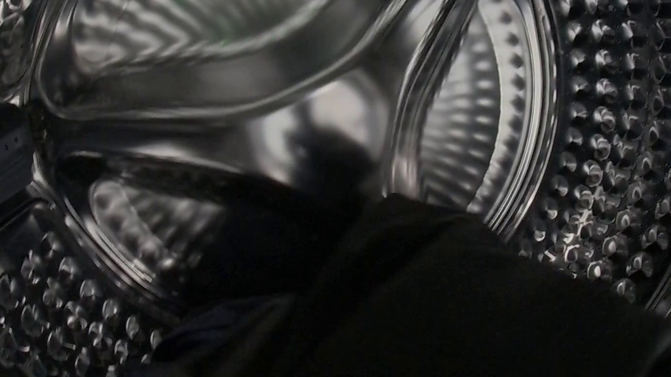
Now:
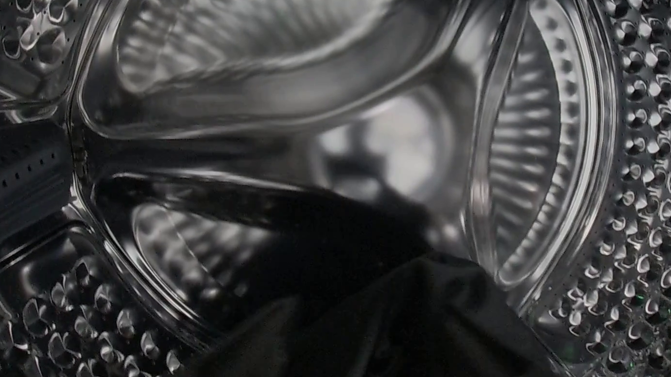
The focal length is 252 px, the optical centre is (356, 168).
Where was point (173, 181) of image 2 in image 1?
[128, 160]
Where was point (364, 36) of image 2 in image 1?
[314, 16]
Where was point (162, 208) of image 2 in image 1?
[117, 184]
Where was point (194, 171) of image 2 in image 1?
[147, 151]
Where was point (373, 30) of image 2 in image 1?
[322, 9]
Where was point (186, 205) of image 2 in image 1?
[139, 181]
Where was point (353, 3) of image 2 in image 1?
out of view
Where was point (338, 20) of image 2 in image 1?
out of view
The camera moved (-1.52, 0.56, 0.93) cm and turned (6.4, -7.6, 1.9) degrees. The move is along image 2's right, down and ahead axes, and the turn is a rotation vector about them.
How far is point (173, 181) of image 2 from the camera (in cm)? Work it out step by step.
Match in image 1: (128, 160)
Lens distortion: too large to triangulate
Estimated depth: about 15.0 cm
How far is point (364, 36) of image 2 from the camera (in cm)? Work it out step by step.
Match in image 1: (314, 16)
Lens distortion: too large to triangulate
Estimated depth: about 13.7 cm
